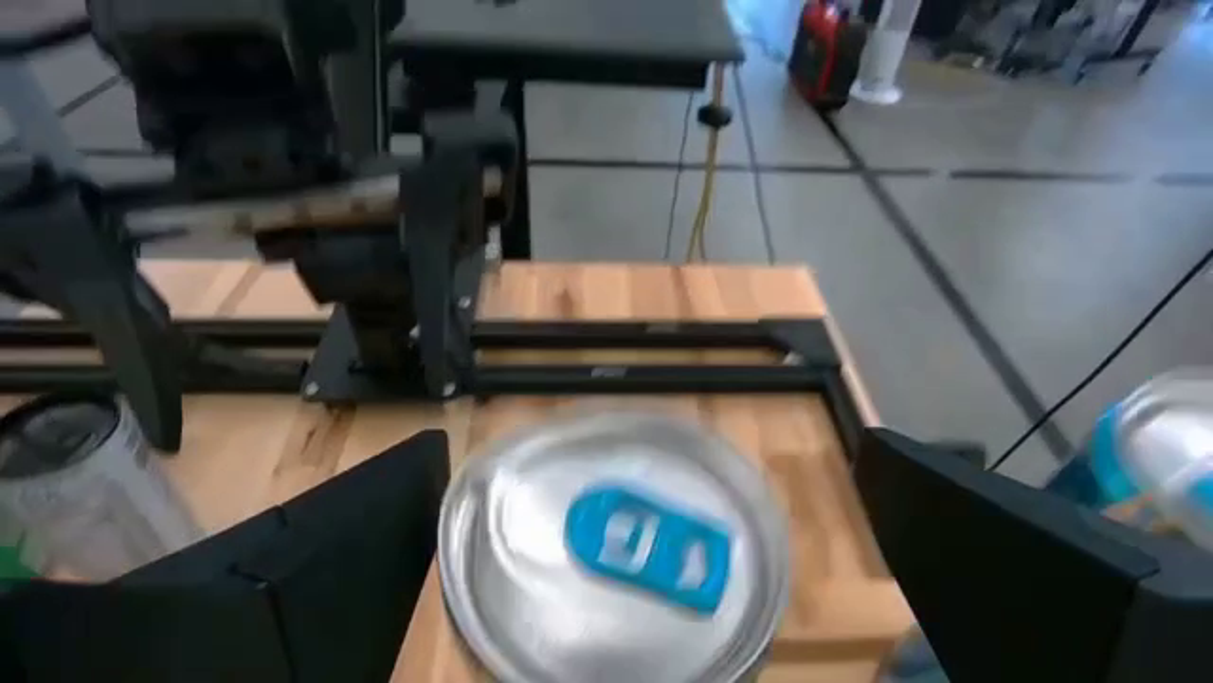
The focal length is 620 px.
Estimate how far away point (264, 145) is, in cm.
20.5
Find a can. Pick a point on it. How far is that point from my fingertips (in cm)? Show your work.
Where the fingertips would meet: pixel (662, 451), depth ~ 10.9 cm
Can: pixel (613, 528), depth ~ 9.1 cm
Ahead = object depth - fingertip depth = 9.1 - 10.9 = -1.8 cm
Right of the fingertips ~ -0.9 cm
Down from the fingertips ~ 0.8 cm
Straight-line distance = sqrt(ahead**2 + right**2 + down**2) = sqrt((-1.8)**2 + (-0.9)**2 + 0.8**2) = 2.2 cm
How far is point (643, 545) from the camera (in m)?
0.089
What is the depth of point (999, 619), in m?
0.074
